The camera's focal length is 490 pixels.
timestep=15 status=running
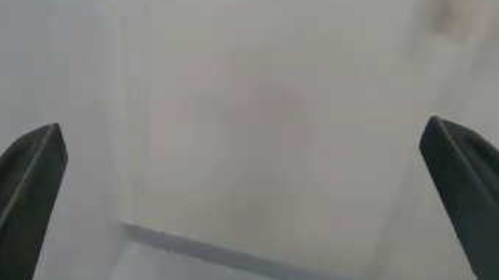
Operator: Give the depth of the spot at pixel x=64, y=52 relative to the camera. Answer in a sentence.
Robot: The estimated depth of the spot at pixel x=64, y=52 from the camera is 531 millimeters.
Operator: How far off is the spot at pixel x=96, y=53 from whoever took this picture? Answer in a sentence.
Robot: By my estimate, the spot at pixel x=96, y=53 is 604 millimeters from the camera.
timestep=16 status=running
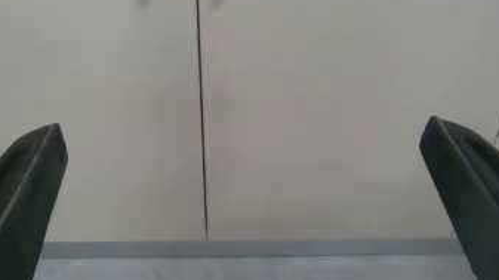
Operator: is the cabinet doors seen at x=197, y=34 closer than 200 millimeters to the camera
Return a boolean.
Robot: false
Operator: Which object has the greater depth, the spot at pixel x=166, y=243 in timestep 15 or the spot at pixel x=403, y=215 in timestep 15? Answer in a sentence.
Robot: Seen from the camera, of the spot at pixel x=166, y=243 in timestep 15 and the spot at pixel x=403, y=215 in timestep 15 the further one is the spot at pixel x=166, y=243 in timestep 15.
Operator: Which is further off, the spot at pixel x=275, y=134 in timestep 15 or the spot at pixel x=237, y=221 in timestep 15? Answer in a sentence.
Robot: Between the spot at pixel x=275, y=134 in timestep 15 and the spot at pixel x=237, y=221 in timestep 15, the greater distance from the camera belongs to the spot at pixel x=237, y=221 in timestep 15.
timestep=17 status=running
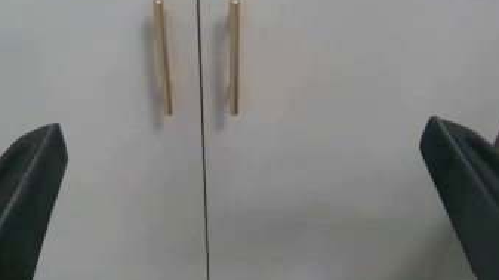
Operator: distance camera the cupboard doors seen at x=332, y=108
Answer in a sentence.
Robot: The distance from the camera to the cupboard doors seen at x=332, y=108 is 647 millimeters.
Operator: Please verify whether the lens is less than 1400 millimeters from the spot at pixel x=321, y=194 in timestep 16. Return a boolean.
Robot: true
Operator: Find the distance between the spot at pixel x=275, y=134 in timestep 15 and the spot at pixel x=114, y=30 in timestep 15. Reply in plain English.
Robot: Straight-line distance, the spot at pixel x=275, y=134 in timestep 15 to the spot at pixel x=114, y=30 in timestep 15: 259 millimeters.
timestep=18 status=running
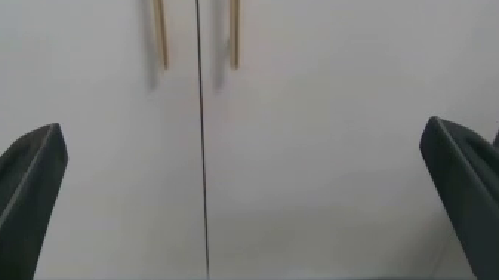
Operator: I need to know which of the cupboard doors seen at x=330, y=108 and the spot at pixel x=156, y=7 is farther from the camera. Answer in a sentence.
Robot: Between the cupboard doors seen at x=330, y=108 and the spot at pixel x=156, y=7, the one lying at greater depth is the cupboard doors seen at x=330, y=108.
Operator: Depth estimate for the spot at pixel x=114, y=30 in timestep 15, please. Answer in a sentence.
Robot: The camera depth at the spot at pixel x=114, y=30 in timestep 15 is 626 millimeters.
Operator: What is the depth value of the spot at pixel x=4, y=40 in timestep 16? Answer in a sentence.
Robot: Seen from the camera, the spot at pixel x=4, y=40 in timestep 16 lies at a depth of 550 millimeters.
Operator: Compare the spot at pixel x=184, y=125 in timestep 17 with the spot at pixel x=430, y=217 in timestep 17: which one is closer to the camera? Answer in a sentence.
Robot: In the depth comparison of the spot at pixel x=184, y=125 in timestep 17 and the spot at pixel x=430, y=217 in timestep 17, the closer one is the spot at pixel x=184, y=125 in timestep 17.
